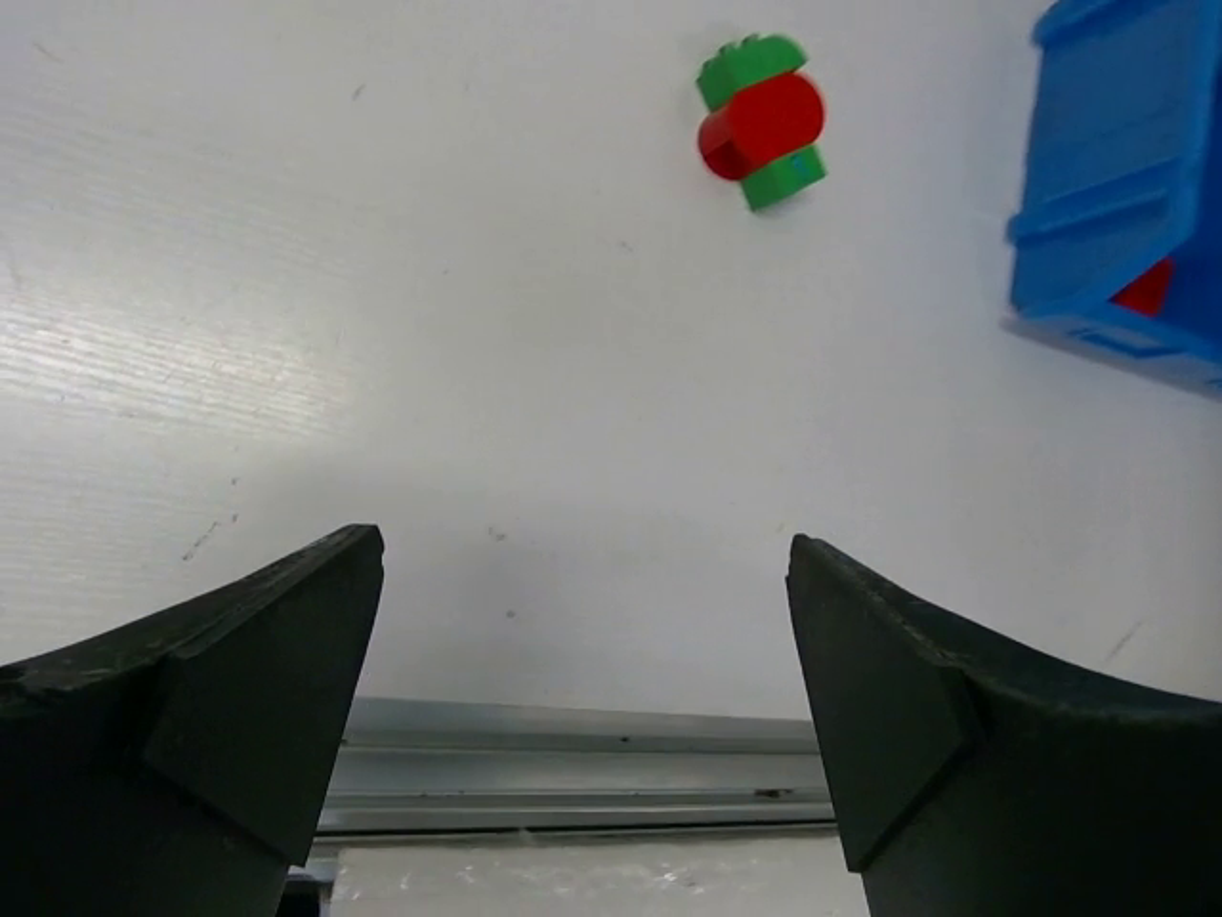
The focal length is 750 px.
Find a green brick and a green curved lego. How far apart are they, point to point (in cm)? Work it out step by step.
Green brick: at (791, 172), depth ≈ 38.8 cm
Green curved lego: at (749, 62), depth ≈ 37.8 cm
Gap across the image ≈ 5.8 cm
Depth gap = 38.8 - 37.8 = 1.0 cm
Distance = √(gap across the image² + depth gap²) = √(5.8² + 1.0²) = 5.9 cm
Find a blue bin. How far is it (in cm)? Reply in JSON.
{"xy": [1121, 195], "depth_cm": 41.7}
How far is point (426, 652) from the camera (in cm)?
35.4
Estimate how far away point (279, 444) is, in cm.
32.7
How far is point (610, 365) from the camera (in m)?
0.39
